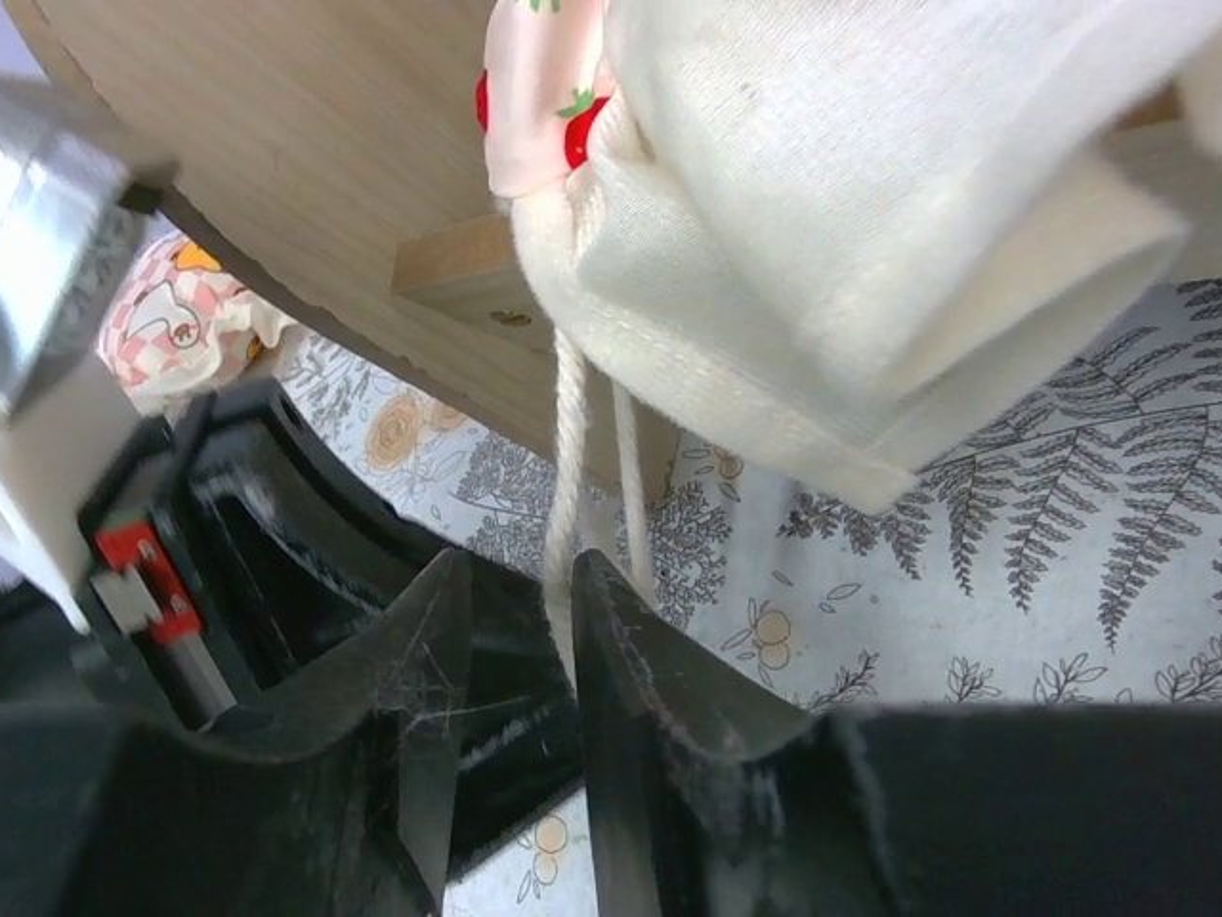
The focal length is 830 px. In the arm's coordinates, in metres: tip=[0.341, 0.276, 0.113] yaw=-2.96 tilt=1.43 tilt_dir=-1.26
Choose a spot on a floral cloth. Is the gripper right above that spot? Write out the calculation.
Floral cloth: at (1085, 572)
Where the gripper would land: (791, 682)
Gap right in the image ≈ 0.073 m
Gap up in the image ≈ 0.012 m
Image right, in the arm's axes = (cos(yaw), sin(yaw)) = (cos(-2.96), sin(-2.96)) = (-0.984, -0.181)
Image up, in the arm's axes = (-sin(yaw), cos(yaw)) = (0.181, -0.984)
Move = gap right × image right + gap up × image up = 0.073 × (-0.984, -0.181) + 0.012 × (0.181, -0.984) = (-0.070, -0.025) m
New position = tip + move = (0.341, 0.276) + (-0.070, -0.025) = (0.271, 0.251) m
Length of the move = √((-0.070)² + (-0.025)²) = 0.074 m
Lined up (within 0.02 m)? 0.074 ≥ 0.02, so no
